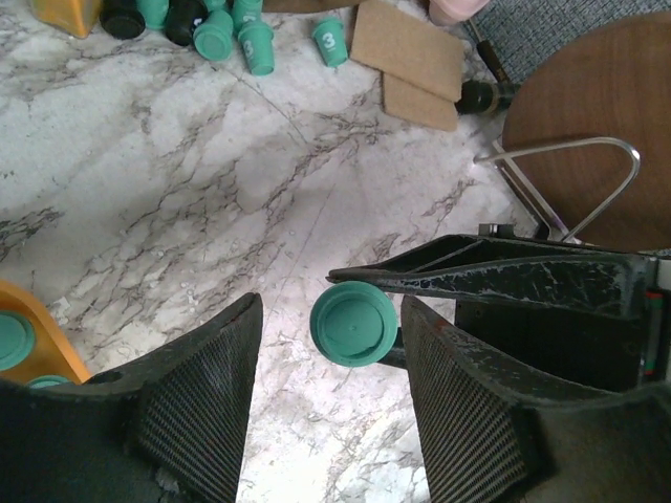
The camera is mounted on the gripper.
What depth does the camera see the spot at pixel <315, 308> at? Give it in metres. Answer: 0.170m or so.
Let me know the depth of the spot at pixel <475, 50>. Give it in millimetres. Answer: It's about 583mm away.
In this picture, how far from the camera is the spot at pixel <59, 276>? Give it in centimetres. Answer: Estimated at 30.6cm.
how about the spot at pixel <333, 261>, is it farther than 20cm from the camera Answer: yes
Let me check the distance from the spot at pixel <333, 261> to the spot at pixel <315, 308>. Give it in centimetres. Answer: Roughly 23.3cm in a straight line.
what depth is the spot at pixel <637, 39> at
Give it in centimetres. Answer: 35.4cm.
